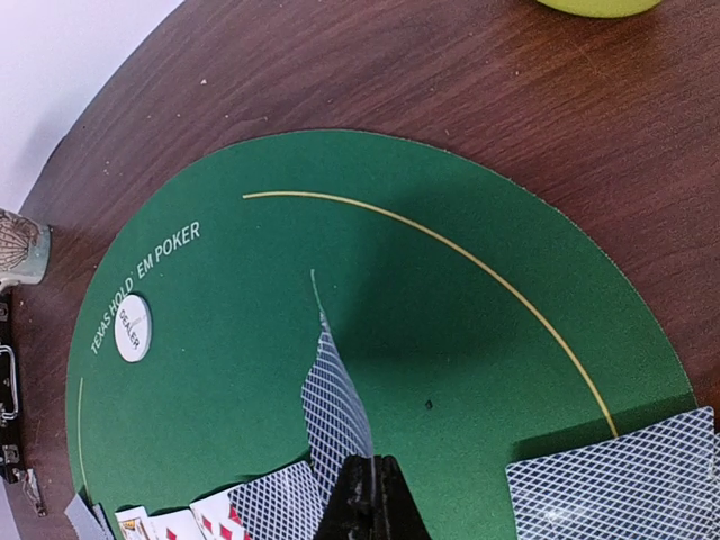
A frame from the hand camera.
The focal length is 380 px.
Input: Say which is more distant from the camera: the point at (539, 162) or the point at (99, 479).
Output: The point at (99, 479)
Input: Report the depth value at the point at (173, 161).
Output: Approximately 0.246 m
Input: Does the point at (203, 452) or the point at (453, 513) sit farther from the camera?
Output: The point at (203, 452)
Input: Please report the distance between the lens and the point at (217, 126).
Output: Approximately 0.231 m
